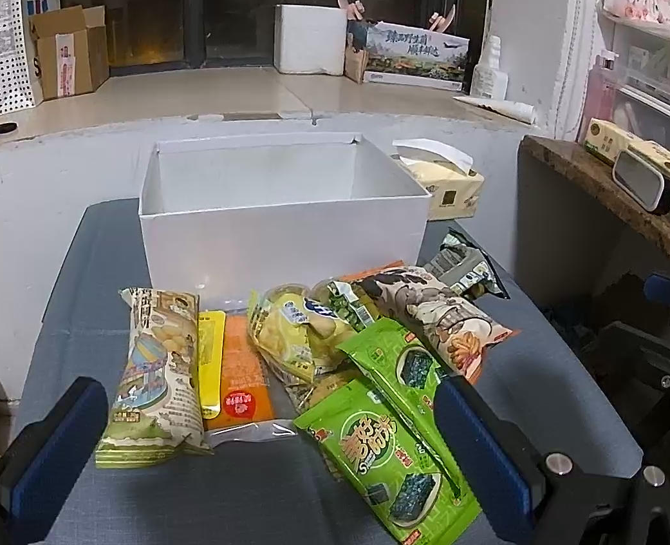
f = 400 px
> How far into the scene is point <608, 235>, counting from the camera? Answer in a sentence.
The camera is 1092 mm from point <608, 235>.
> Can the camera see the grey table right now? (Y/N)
Y.
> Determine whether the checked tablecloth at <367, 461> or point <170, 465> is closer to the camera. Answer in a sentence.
I don't see a checked tablecloth.
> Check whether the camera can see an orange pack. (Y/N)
Y.
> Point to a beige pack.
<153, 379>
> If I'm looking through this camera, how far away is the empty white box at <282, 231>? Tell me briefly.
Somewhere near 360 mm.
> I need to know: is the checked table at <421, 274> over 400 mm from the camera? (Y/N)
I'd need a view that shows the checked table, and this one doesn't.
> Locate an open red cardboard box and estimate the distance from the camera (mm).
I don't see any open red cardboard box in this image.
